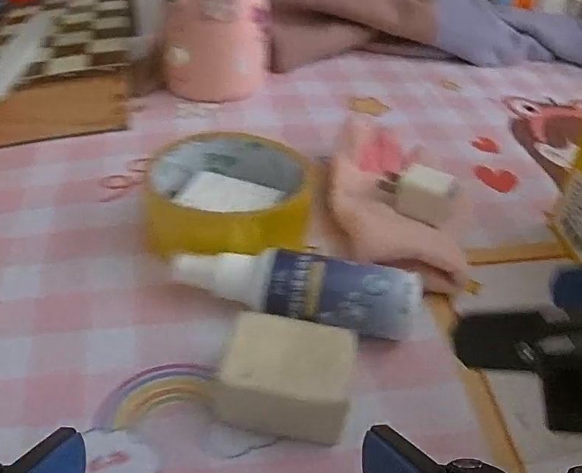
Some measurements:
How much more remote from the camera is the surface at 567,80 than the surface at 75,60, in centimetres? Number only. 18.0
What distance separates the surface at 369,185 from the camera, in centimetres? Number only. 33.1
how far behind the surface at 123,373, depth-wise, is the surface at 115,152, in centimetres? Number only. 13.8
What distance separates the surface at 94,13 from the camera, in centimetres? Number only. 47.6
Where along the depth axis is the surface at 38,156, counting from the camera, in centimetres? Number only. 36.3
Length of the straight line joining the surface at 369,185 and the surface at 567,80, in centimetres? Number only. 39.0
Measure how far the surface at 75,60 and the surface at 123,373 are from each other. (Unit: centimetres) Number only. 26.3
